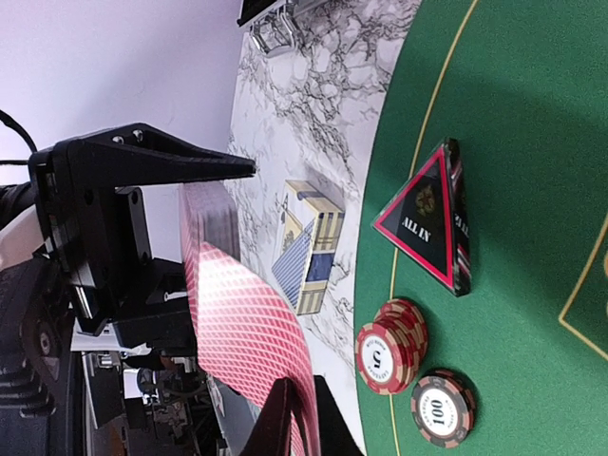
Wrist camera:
Between the single chip at (442, 408) and the surface at (287, 77), which is at greater depth?
=> surface at (287, 77)
Tell me the distance from the viewpoint to the surface at (189, 382). Measure in millimetres.
=> 2733
How big is the depth gap between the surface at (190, 402) and the surface at (234, 408)? Measure in millimetres.
=> 2271
Which is the closer of the two, the surface at (230, 315) or the surface at (230, 72)?
=> surface at (230, 315)
what depth is the surface at (478, 313) at
Measure in millimetres.
=> 124
